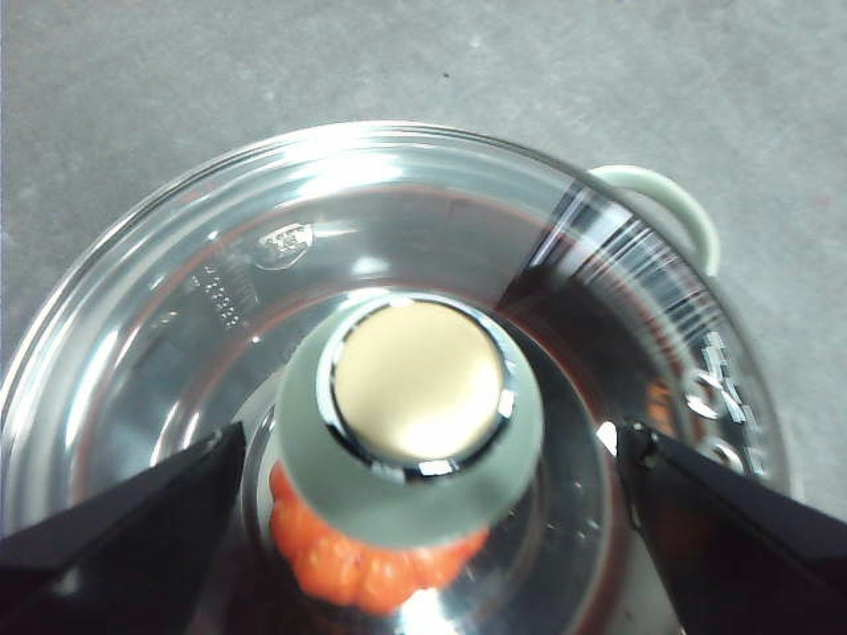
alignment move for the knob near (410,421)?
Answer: 5 mm left / 1 mm up
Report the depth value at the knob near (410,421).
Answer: around 138 mm
